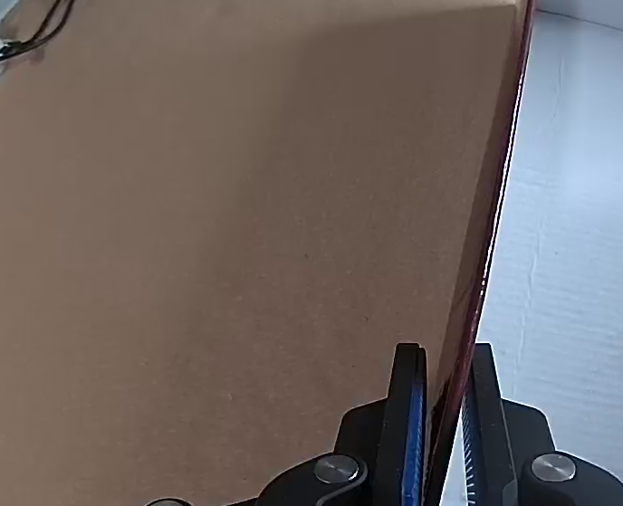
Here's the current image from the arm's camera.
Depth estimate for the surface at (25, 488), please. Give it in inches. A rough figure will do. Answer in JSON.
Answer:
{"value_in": 8}
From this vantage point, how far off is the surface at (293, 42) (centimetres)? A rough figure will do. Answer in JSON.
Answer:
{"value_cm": 30}
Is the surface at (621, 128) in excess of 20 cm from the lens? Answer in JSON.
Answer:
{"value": true}
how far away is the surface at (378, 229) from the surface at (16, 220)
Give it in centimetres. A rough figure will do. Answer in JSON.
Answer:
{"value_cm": 19}
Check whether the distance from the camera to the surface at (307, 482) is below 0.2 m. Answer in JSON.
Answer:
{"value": true}
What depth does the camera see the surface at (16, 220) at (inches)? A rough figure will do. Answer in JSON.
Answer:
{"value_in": 11}
